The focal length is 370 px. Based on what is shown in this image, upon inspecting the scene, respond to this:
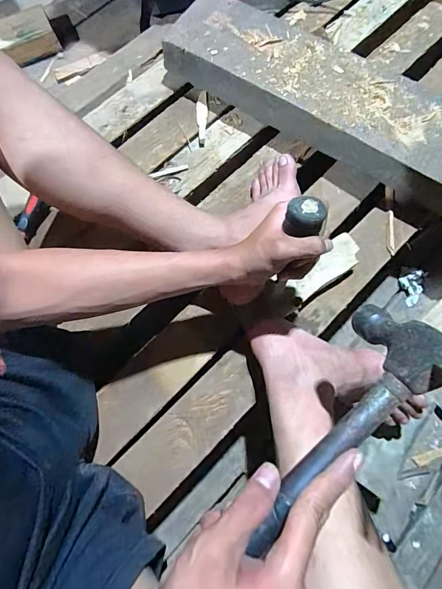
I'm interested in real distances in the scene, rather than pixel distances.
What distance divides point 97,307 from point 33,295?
59 millimetres

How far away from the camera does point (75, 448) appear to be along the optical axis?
16.42 inches

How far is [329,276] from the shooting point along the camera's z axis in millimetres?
519

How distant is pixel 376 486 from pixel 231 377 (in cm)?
23.8

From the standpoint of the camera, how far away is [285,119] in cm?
54.3

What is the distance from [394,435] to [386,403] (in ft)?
1.164

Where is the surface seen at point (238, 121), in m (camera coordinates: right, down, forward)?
(0.029, -0.304, 0.579)

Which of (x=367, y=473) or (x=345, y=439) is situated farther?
(x=367, y=473)

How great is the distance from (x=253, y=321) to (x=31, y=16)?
2.645 feet

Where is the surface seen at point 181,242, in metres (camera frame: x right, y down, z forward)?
(-0.049, -0.069, 0.435)

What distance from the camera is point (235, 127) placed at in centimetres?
58.0

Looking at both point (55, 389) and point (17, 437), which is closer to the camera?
point (17, 437)

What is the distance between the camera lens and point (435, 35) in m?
0.611

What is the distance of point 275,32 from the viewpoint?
0.507m

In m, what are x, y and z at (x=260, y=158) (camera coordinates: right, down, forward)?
(0.064, -0.232, 0.571)

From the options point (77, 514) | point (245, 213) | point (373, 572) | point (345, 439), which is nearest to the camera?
point (345, 439)

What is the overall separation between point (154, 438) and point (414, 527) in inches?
15.32

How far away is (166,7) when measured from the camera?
0.584 m

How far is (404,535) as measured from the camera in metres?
0.612

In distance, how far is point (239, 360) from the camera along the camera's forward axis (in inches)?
20.63

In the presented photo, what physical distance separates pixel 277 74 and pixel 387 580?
1.849ft

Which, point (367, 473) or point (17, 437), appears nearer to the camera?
point (17, 437)

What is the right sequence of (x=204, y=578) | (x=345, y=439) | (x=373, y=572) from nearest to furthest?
(x=204, y=578) < (x=345, y=439) < (x=373, y=572)
